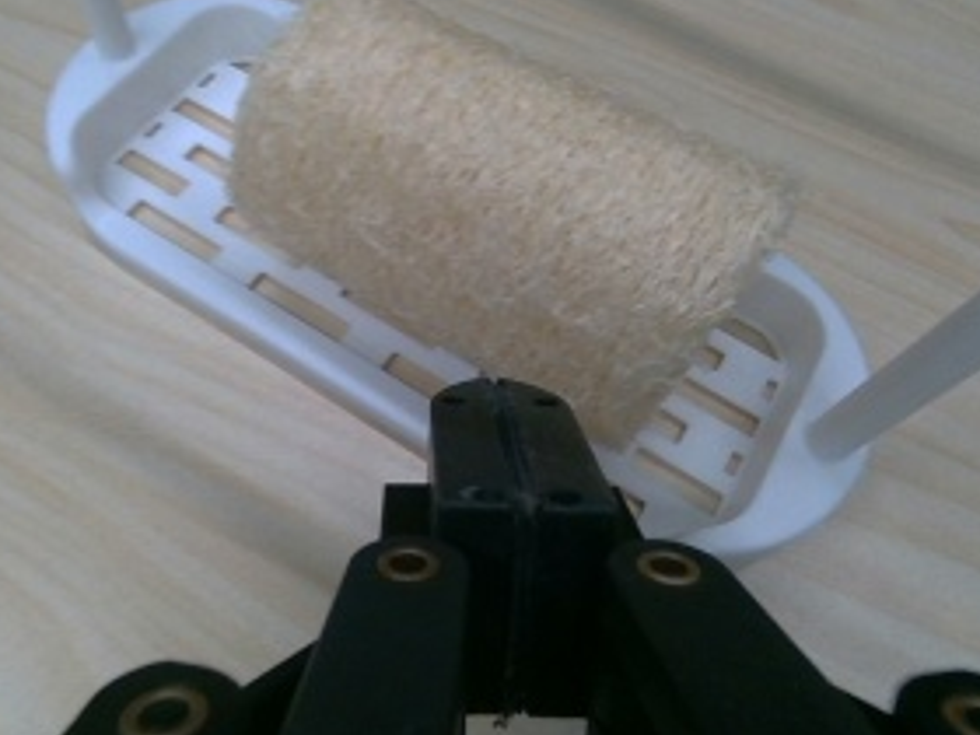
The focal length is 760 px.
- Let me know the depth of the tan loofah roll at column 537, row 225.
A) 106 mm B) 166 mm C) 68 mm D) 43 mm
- A
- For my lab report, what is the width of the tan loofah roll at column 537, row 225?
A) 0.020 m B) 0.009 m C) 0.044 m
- C
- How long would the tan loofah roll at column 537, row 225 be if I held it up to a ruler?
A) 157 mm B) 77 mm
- B
